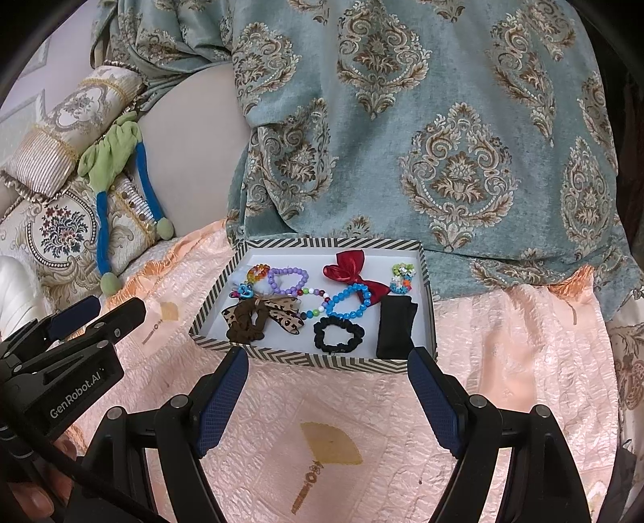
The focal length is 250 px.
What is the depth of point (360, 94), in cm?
31.7
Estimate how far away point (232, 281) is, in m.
0.39
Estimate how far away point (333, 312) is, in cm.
34.8
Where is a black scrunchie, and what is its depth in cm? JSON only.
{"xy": [329, 320], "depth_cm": 34.0}
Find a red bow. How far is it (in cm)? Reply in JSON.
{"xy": [347, 269], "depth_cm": 38.8}
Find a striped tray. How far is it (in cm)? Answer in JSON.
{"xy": [343, 244], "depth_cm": 43.4}
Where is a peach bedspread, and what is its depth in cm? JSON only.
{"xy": [524, 345], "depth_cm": 26.4}
